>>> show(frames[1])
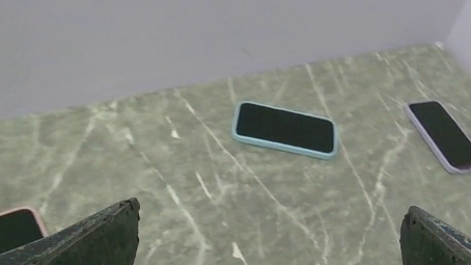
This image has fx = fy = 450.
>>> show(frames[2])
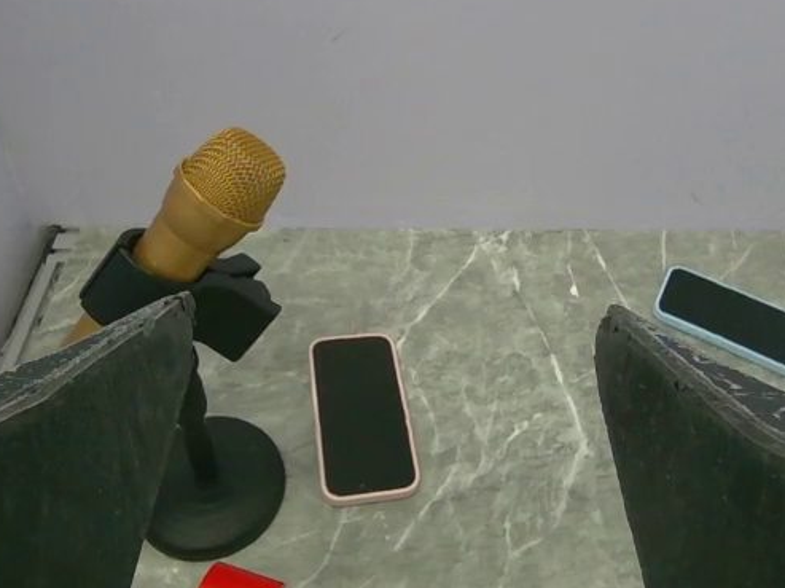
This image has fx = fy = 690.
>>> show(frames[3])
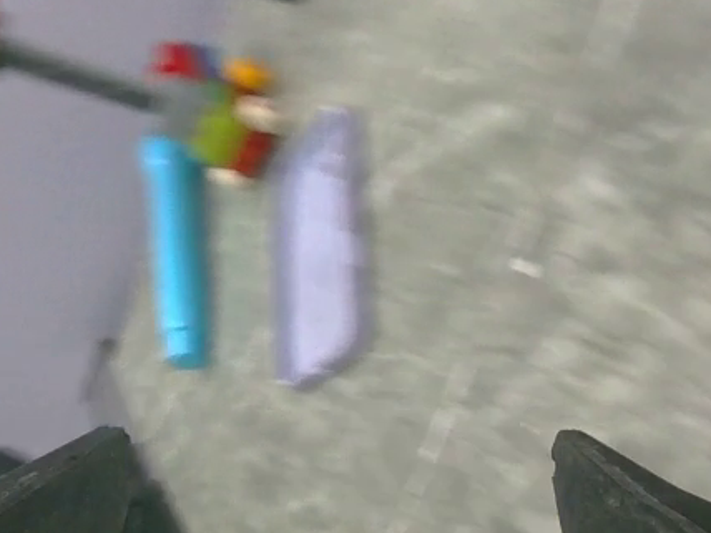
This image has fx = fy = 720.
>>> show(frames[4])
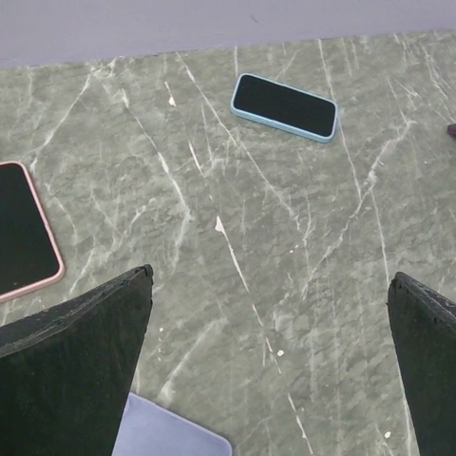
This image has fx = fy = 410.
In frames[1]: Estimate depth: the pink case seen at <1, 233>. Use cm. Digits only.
45.7

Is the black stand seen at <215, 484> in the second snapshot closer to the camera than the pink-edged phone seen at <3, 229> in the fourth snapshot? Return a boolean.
False

